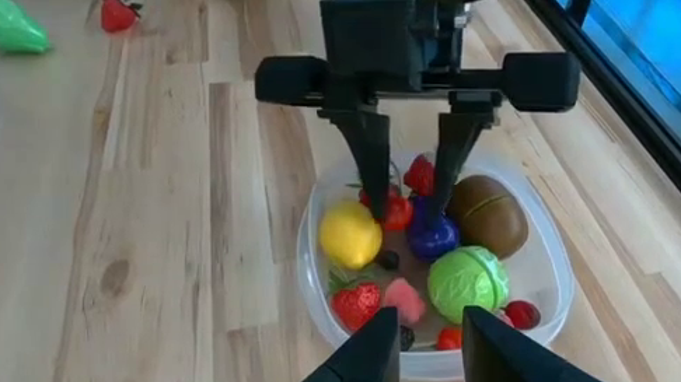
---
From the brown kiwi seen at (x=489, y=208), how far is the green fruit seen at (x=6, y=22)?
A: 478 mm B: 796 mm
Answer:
A
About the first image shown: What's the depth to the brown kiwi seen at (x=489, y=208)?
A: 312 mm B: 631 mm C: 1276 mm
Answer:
A
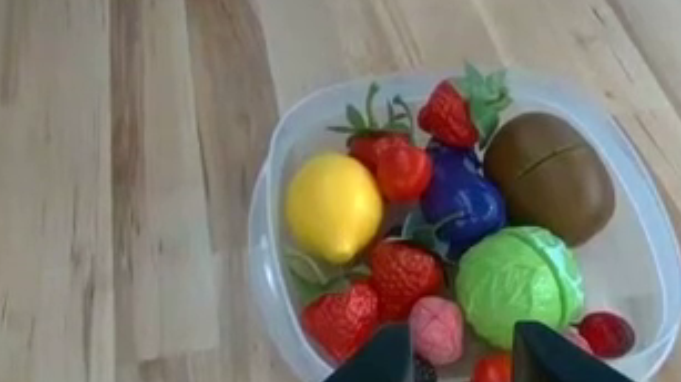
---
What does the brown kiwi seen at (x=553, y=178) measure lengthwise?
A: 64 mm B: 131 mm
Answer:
A
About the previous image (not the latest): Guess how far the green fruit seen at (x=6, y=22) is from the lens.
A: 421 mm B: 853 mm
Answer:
A
